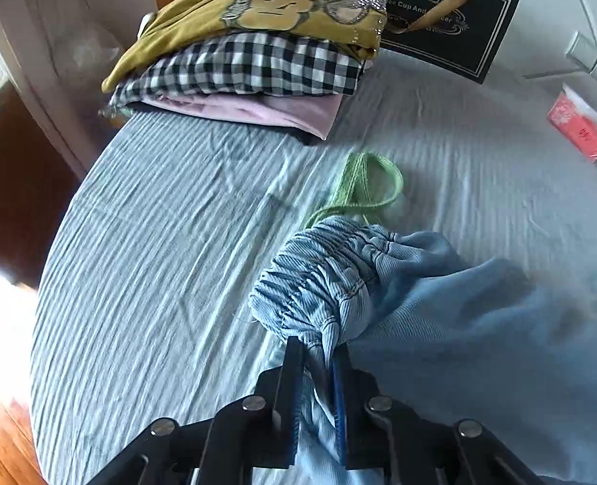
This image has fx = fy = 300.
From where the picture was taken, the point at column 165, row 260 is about 22.3 centimeters away.
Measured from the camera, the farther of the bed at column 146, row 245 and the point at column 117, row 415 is the bed at column 146, row 245.
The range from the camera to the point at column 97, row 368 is 18.1 centimeters.
